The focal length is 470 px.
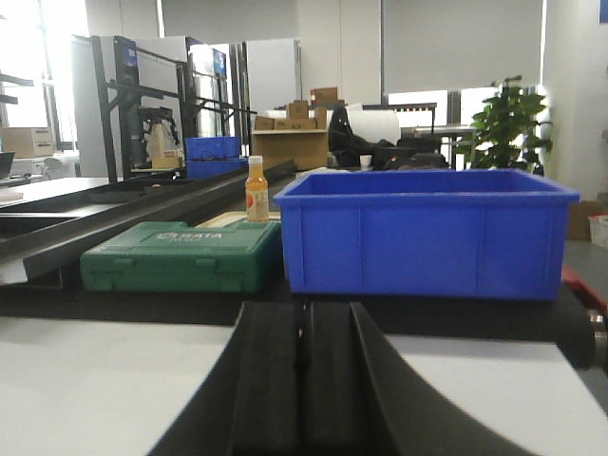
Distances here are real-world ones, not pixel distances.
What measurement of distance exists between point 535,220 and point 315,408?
2.397 ft

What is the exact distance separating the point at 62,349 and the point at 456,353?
0.60 meters

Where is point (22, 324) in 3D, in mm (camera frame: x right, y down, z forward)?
(-500, 200, 846)

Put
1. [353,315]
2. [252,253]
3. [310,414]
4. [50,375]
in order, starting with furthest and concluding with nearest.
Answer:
[252,253] > [50,375] > [353,315] > [310,414]

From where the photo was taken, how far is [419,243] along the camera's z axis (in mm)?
766

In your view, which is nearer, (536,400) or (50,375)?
(536,400)

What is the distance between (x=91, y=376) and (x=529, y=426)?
55.8 centimetres

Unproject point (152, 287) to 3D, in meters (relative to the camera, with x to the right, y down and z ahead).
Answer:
(-0.274, 0.137, 0.860)

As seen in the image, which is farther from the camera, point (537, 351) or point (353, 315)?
point (537, 351)

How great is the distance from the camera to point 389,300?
0.79 m

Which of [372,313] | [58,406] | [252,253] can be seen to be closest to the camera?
[58,406]

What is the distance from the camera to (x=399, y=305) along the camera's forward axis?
2.555 ft

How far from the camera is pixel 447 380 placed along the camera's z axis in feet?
2.01

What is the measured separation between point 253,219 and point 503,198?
29.65 inches

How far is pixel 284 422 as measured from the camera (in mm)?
79

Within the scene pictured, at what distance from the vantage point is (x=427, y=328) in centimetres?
74.2

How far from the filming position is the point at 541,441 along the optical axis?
492 millimetres

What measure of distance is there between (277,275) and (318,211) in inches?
7.54

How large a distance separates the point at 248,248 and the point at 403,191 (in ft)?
1.33

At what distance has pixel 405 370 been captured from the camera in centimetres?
9.3

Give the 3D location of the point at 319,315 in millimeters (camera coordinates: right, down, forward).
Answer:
(4, 24, 111)

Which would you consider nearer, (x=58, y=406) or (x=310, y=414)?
(x=310, y=414)

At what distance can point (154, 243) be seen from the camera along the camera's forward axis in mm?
917
